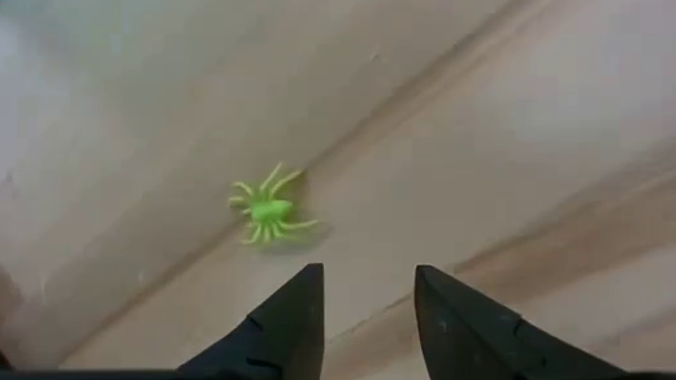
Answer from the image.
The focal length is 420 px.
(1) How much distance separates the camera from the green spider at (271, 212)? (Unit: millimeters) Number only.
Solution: 148
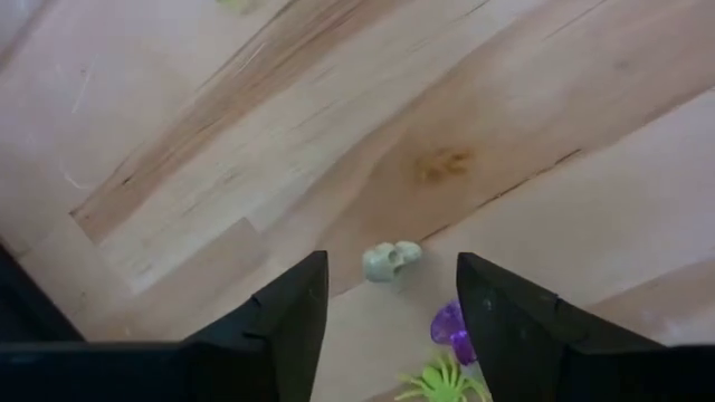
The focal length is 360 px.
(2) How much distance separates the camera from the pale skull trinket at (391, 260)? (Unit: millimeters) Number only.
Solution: 122
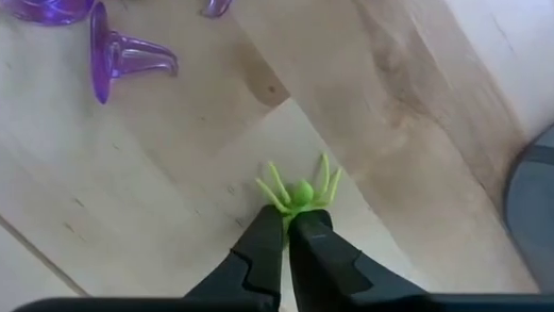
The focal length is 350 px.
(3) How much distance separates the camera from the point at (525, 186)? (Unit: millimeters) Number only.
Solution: 117
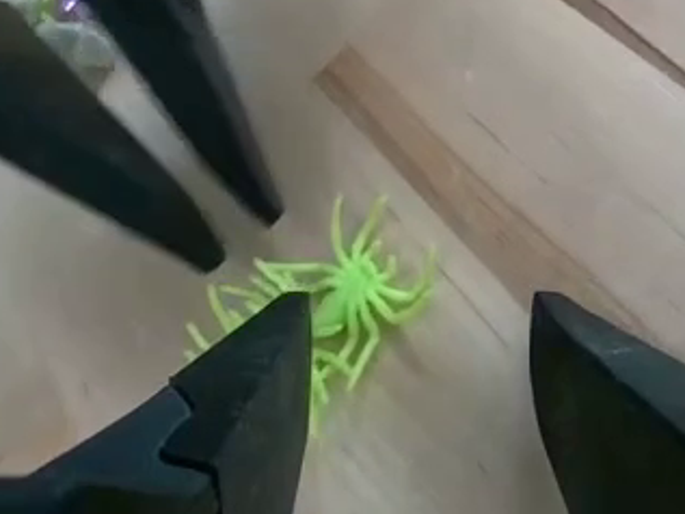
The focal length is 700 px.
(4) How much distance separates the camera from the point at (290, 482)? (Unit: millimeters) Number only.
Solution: 92
